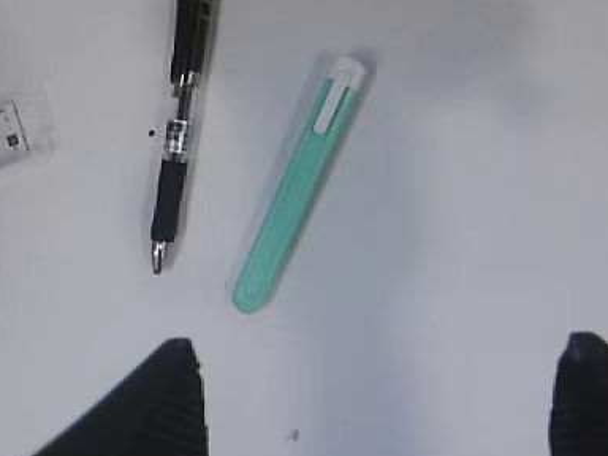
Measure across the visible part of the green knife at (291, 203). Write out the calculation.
Real size: about 12.8 cm
Edge pixels: (244, 312), (355, 60)
Apparent size = sqrt((355 - 244)^2 + (312 - 60)^2) = 275 px
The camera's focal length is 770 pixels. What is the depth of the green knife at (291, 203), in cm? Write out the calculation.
Distance from the camera = focal length * real size / apparent size = 770 * 12.8 / 275 = 35.8 cm
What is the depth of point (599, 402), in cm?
9.6
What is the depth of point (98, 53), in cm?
37.7
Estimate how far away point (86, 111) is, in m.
0.38
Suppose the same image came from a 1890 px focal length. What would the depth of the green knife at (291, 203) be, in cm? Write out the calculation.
Distance from the camera = focal length * real size / apparent size = 1890 * 12.8 / 275 = 88.0 cm
